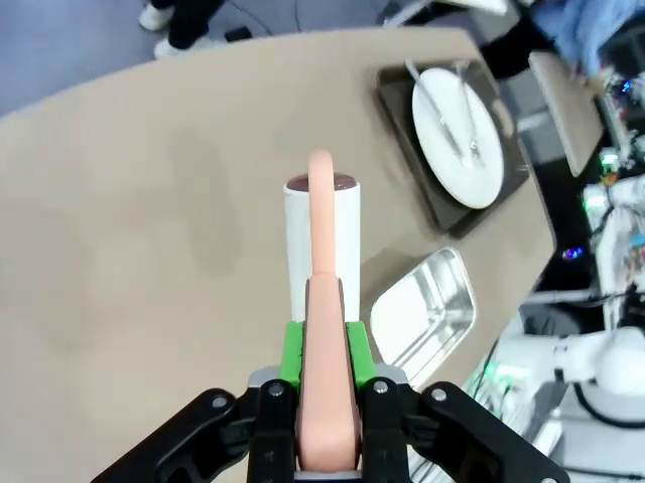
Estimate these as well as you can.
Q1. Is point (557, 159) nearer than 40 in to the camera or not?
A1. No

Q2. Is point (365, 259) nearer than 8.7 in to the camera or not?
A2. No

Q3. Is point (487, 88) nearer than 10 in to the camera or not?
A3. No

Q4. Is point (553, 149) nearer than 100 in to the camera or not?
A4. Yes

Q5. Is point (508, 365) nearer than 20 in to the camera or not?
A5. No

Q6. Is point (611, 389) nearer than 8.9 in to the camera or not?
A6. No

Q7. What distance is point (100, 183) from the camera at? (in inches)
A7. 11.9 in or so.

